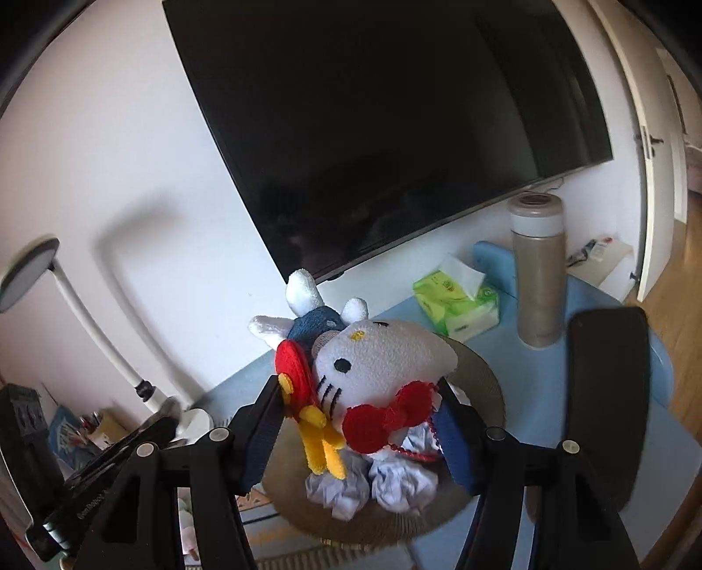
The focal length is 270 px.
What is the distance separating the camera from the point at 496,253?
0.42 meters

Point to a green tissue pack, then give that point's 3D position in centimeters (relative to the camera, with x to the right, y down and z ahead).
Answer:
[456,302], at (15.5, -0.5, 38.0)

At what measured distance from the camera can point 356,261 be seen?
36.7 cm

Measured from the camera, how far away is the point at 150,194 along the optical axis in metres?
0.31

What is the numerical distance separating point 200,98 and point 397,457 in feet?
1.47

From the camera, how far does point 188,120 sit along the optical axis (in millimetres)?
280

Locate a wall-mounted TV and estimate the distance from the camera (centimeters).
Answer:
(373, 131), 29.2 centimeters

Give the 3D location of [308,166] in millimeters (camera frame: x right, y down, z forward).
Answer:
(-53, -169, 296)

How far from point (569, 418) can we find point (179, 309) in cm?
59.5

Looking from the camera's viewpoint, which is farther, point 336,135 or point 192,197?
point 192,197

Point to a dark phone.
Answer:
[607,394]

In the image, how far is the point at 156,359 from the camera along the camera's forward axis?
433 mm

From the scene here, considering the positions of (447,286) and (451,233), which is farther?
(451,233)

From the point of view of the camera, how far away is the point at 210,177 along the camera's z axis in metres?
0.33

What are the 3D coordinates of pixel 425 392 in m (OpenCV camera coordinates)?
(0.027, 0.032, 0.094)

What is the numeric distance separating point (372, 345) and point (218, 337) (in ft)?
1.42

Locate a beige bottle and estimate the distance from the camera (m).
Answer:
[537, 276], 0.258 m

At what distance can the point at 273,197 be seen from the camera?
0.30m

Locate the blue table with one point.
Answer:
[658, 460]

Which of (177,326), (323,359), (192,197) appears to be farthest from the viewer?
(177,326)

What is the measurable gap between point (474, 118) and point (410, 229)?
0.21 metres

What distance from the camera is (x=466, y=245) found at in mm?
499
